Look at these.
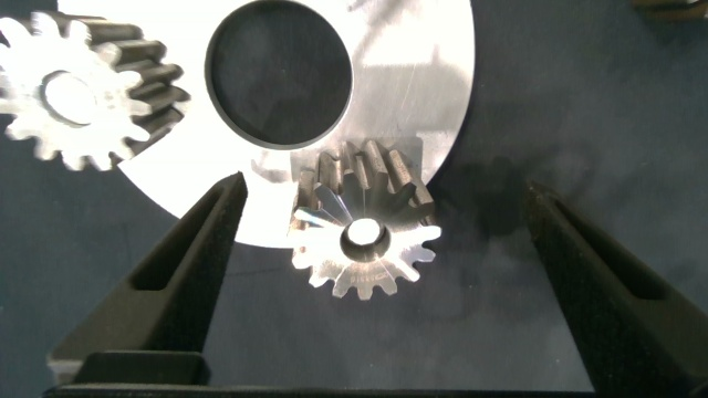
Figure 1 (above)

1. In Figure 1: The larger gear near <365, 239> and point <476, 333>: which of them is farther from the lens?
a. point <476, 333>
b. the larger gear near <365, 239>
a
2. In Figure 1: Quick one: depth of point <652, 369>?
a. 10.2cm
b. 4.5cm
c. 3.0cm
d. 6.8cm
d
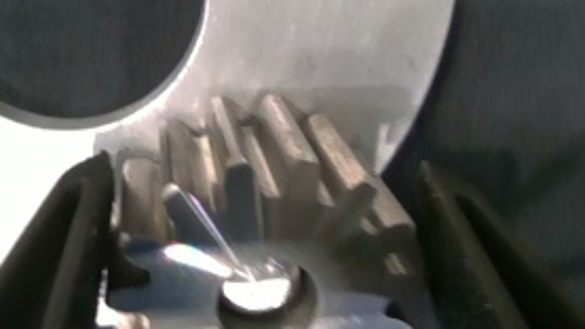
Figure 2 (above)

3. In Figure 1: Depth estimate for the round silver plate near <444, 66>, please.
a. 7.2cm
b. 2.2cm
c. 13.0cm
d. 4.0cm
c
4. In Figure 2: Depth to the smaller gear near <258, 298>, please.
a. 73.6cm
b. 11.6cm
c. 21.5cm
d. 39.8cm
b
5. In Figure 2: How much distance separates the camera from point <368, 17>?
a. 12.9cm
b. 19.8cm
a
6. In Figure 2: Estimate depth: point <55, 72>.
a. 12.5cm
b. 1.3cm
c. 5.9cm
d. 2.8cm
a
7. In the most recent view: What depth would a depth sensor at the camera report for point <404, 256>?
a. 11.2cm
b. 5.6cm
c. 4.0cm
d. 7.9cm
a
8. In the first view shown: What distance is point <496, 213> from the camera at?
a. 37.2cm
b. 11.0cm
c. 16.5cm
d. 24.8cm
c
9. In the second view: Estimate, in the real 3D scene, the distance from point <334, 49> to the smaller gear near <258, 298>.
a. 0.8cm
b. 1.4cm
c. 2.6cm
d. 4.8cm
d
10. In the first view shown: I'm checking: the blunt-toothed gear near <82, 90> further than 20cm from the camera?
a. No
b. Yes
a
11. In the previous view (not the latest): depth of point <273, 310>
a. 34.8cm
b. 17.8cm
b
